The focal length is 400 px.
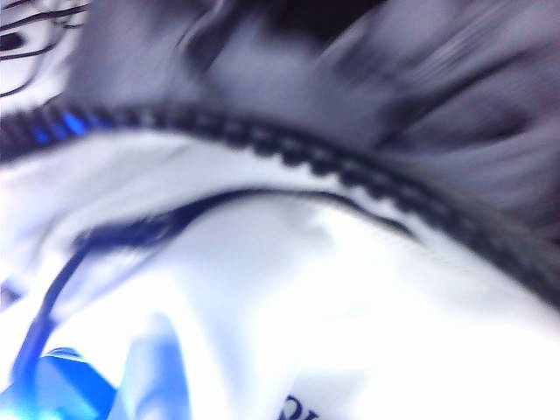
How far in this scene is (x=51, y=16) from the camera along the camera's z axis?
51.8cm

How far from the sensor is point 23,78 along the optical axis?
1.573ft

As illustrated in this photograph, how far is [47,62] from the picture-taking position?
492mm

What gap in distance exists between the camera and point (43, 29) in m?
0.510

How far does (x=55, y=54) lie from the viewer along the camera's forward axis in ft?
1.630

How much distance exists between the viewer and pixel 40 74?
48.5 cm
